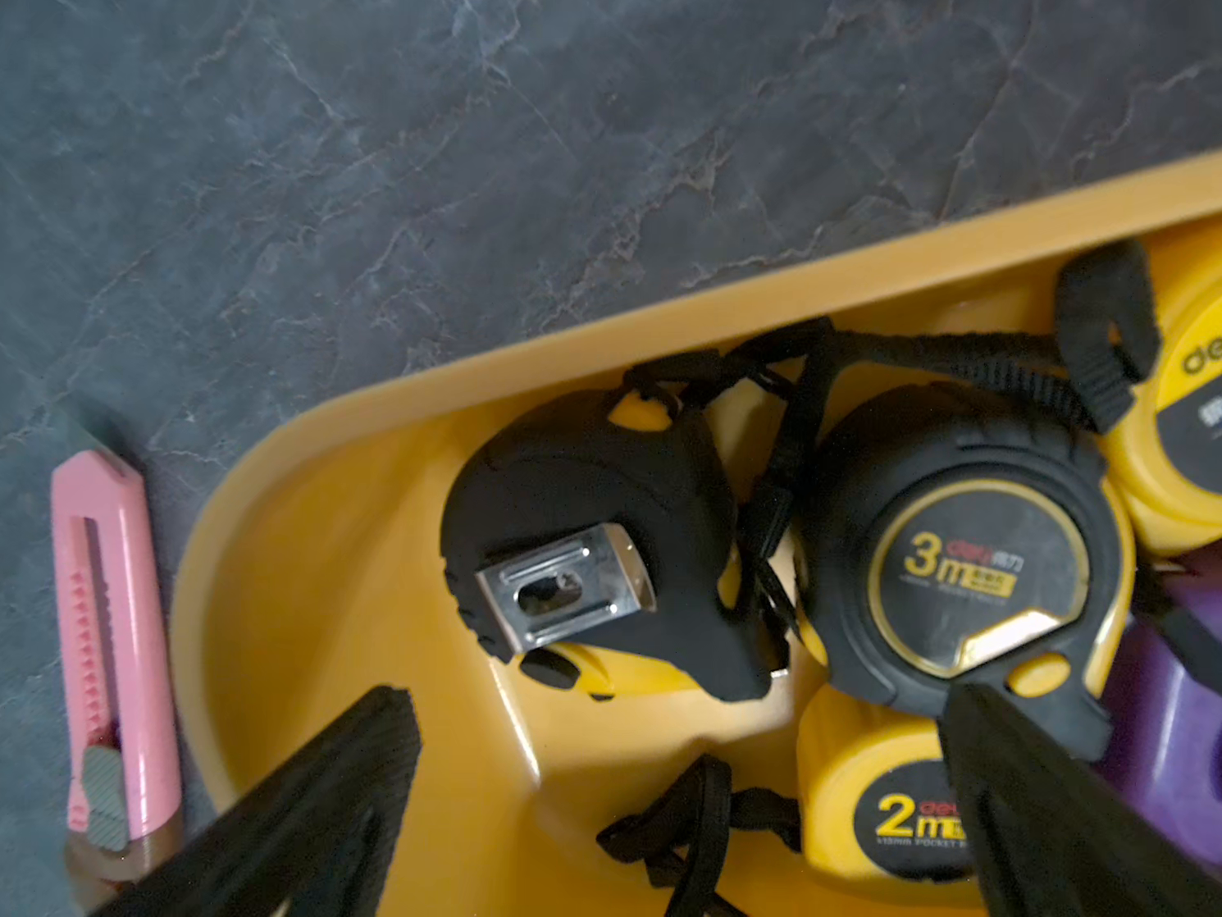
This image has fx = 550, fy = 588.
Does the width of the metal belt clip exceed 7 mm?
yes

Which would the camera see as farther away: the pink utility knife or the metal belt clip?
pink utility knife

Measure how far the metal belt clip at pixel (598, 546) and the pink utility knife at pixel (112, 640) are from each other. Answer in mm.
152

